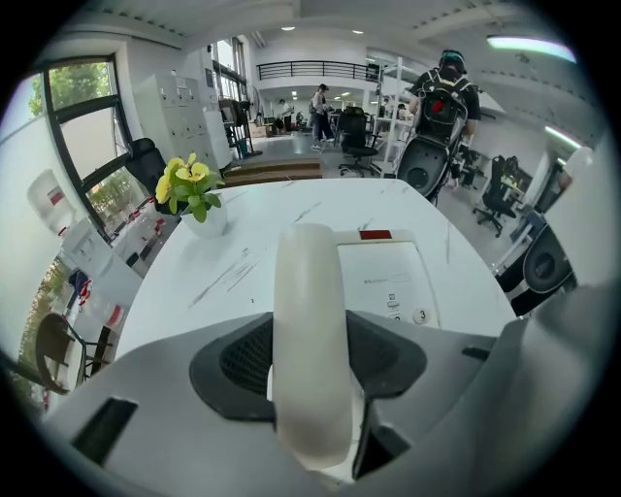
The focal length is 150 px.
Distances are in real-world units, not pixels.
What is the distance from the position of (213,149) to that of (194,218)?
2.704 m

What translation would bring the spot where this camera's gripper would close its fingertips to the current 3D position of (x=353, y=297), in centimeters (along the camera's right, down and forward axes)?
(3.4, -0.3, 2.1)

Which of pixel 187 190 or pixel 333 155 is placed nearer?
pixel 187 190

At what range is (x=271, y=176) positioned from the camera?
2184mm

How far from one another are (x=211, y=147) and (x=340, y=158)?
2.424 meters

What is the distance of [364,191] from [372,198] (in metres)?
0.039

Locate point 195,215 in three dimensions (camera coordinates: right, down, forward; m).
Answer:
(-0.184, -0.047, 0.201)

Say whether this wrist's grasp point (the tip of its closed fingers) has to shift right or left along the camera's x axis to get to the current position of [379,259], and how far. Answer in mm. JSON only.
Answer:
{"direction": "right", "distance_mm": 70}

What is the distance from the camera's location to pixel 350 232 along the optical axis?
0.561 ft

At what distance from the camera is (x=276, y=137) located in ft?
13.634

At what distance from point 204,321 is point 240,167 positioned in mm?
2899

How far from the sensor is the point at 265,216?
1.028 feet

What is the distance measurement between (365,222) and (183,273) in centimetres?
36.1

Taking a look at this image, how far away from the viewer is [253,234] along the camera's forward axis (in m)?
0.274

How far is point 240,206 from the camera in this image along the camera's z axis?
350mm

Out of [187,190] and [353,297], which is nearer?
[353,297]

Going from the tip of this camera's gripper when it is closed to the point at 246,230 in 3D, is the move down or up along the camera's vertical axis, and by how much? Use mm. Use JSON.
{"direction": "up", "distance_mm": 83}

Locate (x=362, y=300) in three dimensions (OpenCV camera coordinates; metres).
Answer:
(0.051, 0.053, 0.129)

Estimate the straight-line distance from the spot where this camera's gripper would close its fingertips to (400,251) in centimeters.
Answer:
11.7

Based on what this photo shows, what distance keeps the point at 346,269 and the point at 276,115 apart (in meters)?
5.678

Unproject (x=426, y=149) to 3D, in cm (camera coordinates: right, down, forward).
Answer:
(80.6, -65.9, 73.5)

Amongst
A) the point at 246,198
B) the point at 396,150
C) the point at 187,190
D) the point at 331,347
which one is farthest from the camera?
the point at 396,150

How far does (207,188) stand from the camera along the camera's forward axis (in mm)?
213

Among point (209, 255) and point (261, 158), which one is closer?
point (209, 255)

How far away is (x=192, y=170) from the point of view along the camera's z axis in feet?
0.634

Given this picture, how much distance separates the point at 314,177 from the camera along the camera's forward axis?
221.1 cm

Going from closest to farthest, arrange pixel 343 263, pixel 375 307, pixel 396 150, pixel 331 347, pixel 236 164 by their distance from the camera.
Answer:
pixel 331 347, pixel 375 307, pixel 343 263, pixel 396 150, pixel 236 164
